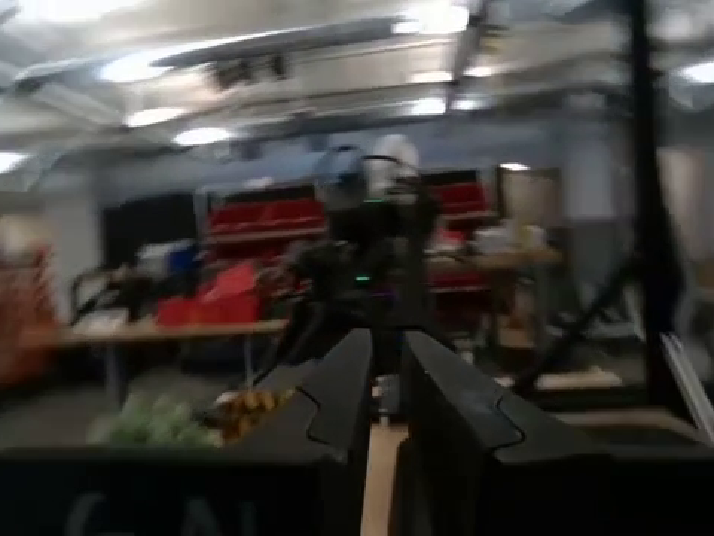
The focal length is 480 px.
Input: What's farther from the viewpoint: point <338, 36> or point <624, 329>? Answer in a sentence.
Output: Point <338, 36> is farther.
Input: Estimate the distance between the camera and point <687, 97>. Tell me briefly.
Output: Roughly 13.7 feet from the viewpoint.
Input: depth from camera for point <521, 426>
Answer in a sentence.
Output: It's about 0.2 feet away.
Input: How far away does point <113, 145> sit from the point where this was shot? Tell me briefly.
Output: 16.4 feet.
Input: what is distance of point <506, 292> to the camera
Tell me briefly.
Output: Estimated at 11.0 feet.
